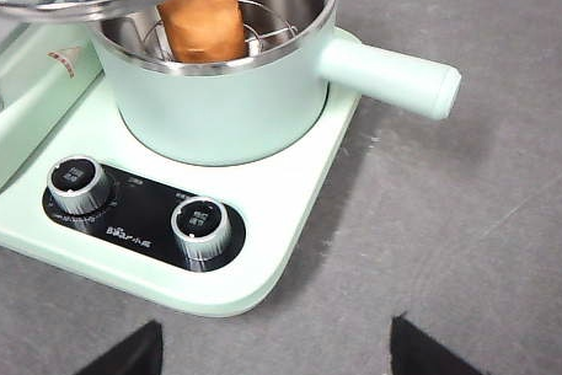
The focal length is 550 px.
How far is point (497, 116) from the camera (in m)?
0.457
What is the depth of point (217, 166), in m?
0.366
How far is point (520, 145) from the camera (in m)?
0.439
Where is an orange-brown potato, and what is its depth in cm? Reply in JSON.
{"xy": [202, 19], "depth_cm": 33.2}
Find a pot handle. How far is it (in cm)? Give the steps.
Pixel: (419, 86)
Endpoints: (322, 52), (454, 96)
Apparent size = sqrt((454 - 322)^2 + (96 - 52)^2) = 139 px
Actual size ≈ 8.1 cm
Depth = focal length * actual size / apparent size = 550 * 8.1 / 139 = 32.1 cm
